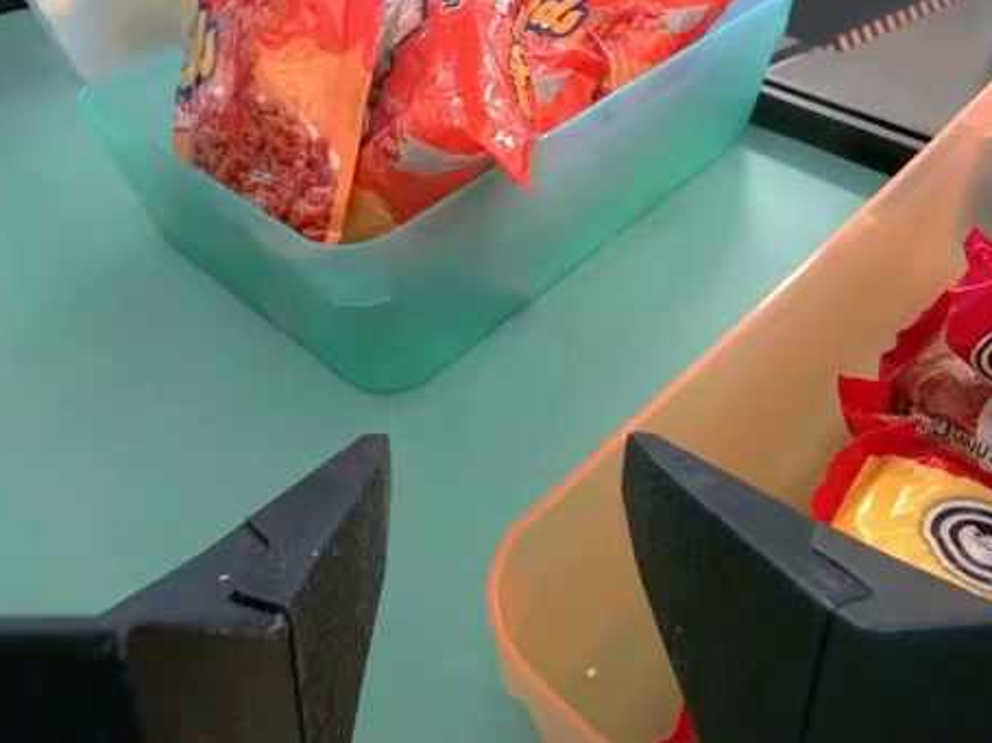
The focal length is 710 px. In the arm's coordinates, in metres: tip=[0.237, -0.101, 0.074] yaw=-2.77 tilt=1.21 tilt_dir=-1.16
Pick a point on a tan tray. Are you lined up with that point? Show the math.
Tan tray: pixel (722, 430)
Where the gripper would land if lowered straight down: (530, 587)
Gap right in the picture ≈ 0.051 m
Gap up in the picture ≈ 0.050 m
Picture right, in the arm's axes = (cos(yaw), sin(yaw)) = (cos(-2.77), sin(-2.77)) = (-0.932, -0.363)
Picture up, in the arm's axes = (-sin(yaw), cos(yaw)) = (0.363, -0.932)
Move = gap right · picture right + gap up · picture up = 0.051 · (-0.932, -0.363) + 0.050 · (0.363, -0.932) = (-0.029, -0.065) m
Target = tip + move = (0.237, -0.101) + (-0.029, -0.065) = (0.208, -0.166) m
Length of the move = √((-0.029)² + (-0.065)²) = 0.071 m
Lined up (within 0.02 m)? 0.071 ≥ 0.02, so no
